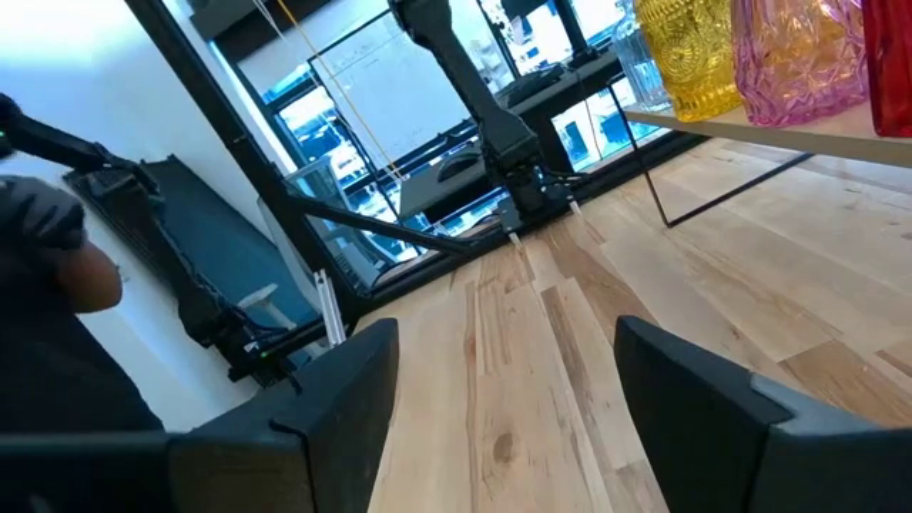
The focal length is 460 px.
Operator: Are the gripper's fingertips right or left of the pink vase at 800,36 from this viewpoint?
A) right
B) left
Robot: B
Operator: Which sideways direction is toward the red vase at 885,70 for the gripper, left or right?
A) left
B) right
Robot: B
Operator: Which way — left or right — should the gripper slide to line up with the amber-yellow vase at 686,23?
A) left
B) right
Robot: B
